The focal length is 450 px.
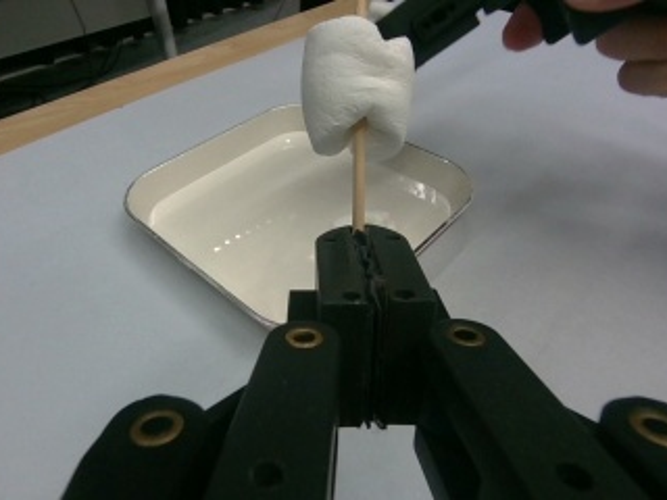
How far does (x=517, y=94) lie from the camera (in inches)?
14.32

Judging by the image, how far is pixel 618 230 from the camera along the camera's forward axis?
254 millimetres

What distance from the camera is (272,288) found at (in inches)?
8.58

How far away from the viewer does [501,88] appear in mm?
371

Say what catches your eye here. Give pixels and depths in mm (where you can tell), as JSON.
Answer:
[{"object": "tray", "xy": [188, 192], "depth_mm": 269}, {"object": "skewer", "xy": [357, 188]}, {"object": "white marshmallow", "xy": [357, 88], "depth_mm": 179}]

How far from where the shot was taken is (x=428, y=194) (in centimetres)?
26.8

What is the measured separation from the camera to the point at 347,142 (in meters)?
0.197

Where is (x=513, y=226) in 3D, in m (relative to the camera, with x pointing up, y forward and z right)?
(0.013, 0.255, 0.100)

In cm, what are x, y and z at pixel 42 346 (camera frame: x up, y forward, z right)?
(-4.3, 19.4, -12.9)

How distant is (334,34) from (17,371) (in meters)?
0.192

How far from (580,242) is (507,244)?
0.040 meters

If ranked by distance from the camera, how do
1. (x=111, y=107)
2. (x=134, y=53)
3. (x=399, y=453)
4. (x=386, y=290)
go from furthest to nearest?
(x=134, y=53) → (x=111, y=107) → (x=399, y=453) → (x=386, y=290)

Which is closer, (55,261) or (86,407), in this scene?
(86,407)

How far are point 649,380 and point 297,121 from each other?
9.66 inches

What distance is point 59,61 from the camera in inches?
70.15

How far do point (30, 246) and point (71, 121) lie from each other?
179mm

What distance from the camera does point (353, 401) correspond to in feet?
0.267

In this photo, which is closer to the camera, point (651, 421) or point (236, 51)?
point (651, 421)
